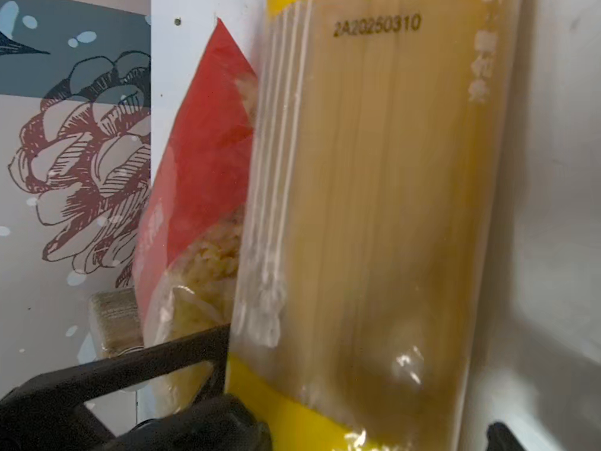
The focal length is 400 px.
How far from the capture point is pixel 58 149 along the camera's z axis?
1.508 feet

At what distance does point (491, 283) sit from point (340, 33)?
0.245 ft

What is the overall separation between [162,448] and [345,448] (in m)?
0.044

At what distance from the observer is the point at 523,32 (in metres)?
0.087

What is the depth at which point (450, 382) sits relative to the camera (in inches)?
3.66

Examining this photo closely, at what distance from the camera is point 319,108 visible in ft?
0.362

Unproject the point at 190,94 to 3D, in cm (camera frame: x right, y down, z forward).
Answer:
(-4.8, -5.6, 19.4)

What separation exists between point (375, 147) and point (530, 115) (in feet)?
0.126

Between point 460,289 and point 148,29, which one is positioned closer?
point 460,289

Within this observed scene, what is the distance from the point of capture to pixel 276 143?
126 mm

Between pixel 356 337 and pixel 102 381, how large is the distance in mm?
106

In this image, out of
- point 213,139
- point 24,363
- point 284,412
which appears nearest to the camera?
point 284,412

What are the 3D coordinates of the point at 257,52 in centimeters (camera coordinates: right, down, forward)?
(-2.0, -8.3, 20.9)

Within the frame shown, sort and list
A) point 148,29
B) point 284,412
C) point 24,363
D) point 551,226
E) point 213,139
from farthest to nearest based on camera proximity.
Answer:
point 24,363 > point 148,29 > point 213,139 > point 284,412 > point 551,226

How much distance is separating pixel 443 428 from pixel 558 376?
30 millimetres

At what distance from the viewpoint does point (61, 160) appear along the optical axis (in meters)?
0.465

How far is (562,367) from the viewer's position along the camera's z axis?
0.087 metres

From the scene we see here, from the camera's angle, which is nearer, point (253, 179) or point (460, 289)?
point (460, 289)

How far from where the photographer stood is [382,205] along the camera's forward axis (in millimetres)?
97

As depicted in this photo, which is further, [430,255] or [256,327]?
[256,327]

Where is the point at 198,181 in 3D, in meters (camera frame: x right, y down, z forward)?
(-0.041, -0.018, 0.182)

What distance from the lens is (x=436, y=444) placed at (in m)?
0.095

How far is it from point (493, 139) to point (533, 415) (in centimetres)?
6.7
